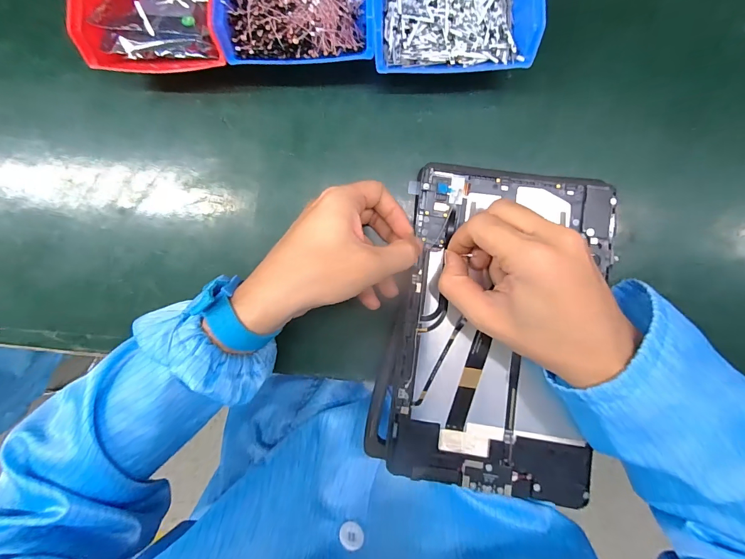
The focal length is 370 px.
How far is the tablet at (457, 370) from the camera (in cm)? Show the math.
Opposite edges: (509, 172), (474, 490)
Actual span ≈ 25.6 cm
Apparent span = √((509 − 474)² + (490 − 172)²) = 320 px
Depth = focal length × actual span / apparent span = 370 × 25.6 / 320 = 29.6 cm
